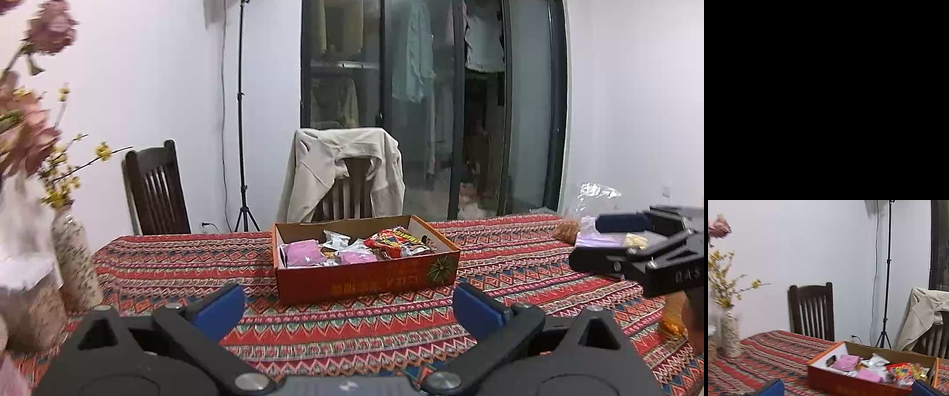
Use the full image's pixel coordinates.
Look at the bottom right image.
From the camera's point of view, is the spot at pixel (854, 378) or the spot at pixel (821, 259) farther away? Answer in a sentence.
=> Between the spot at pixel (821, 259) and the spot at pixel (854, 378), the one lying at greater depth is the spot at pixel (821, 259).
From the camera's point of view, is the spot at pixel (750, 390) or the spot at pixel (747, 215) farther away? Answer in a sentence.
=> Between the spot at pixel (747, 215) and the spot at pixel (750, 390), the one lying at greater depth is the spot at pixel (747, 215).
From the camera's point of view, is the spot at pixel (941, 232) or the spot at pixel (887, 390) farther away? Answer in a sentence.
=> Between the spot at pixel (887, 390) and the spot at pixel (941, 232), the one lying at greater depth is the spot at pixel (941, 232).
